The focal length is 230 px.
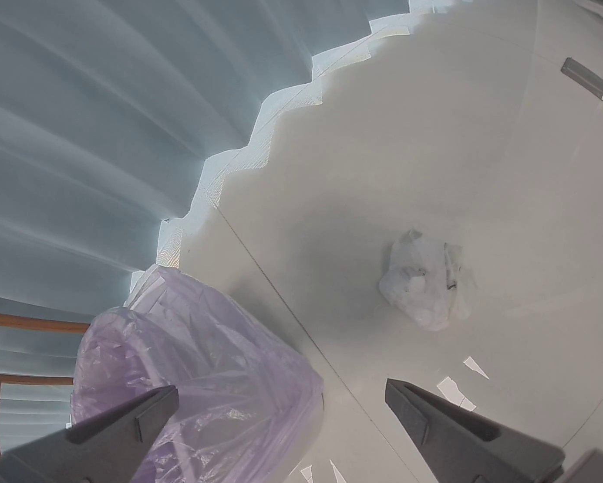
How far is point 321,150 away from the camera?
412 mm

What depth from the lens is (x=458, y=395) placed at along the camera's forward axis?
186 millimetres

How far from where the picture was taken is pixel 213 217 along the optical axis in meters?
0.475

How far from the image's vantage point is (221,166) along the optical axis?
0.522 metres

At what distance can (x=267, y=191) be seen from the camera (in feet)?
1.417

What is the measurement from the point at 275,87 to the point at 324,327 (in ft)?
1.779

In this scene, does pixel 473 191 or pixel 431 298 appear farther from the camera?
pixel 473 191

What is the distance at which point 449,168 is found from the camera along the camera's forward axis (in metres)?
0.297

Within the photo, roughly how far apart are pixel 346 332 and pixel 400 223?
0.165 meters

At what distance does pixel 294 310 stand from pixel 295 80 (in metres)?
0.504

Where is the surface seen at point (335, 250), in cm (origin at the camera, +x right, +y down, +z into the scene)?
(4.9, 1.2, 33.2)

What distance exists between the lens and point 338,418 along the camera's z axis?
0.232m

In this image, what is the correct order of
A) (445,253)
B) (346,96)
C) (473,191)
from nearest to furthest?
(445,253)
(473,191)
(346,96)

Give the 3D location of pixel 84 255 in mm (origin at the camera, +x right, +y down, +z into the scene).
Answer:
(-466, 11, 358)

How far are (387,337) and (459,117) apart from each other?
1.208 ft

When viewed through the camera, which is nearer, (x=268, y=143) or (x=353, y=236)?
(x=353, y=236)

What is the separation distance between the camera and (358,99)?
420 mm

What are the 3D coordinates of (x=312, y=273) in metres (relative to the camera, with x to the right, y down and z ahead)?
(0.017, 0.047, 0.334)

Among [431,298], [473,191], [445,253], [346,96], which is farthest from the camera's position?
[346,96]

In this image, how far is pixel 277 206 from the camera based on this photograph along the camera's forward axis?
0.410 meters

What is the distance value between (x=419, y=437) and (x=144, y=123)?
0.559 metres

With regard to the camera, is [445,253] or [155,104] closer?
[445,253]

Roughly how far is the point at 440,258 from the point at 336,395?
208 mm
